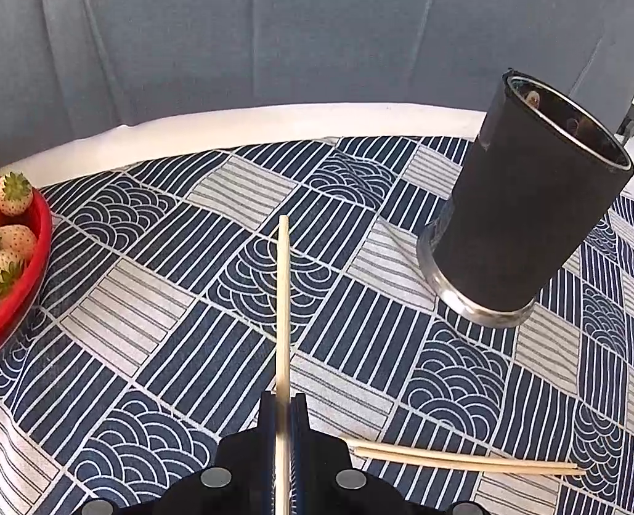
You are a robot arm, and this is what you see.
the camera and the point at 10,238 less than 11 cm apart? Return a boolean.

False

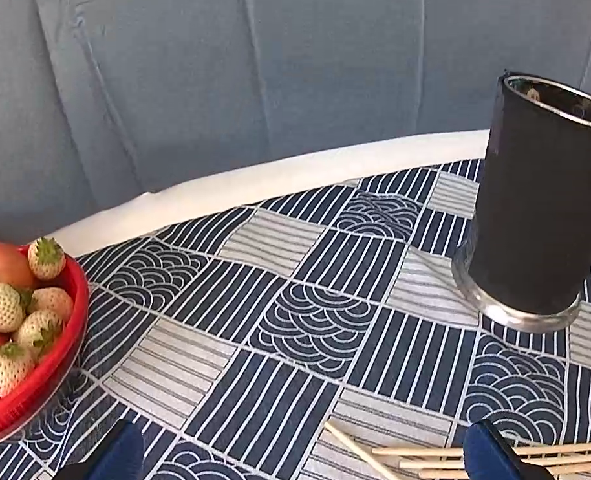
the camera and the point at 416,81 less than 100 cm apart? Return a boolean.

True

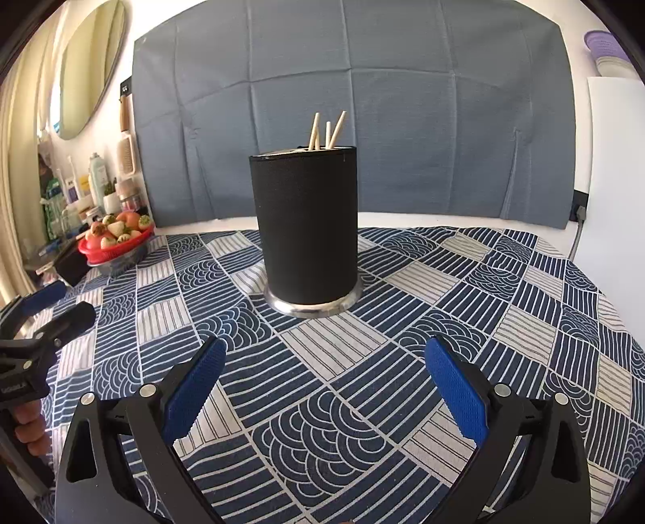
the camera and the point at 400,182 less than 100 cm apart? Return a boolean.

True

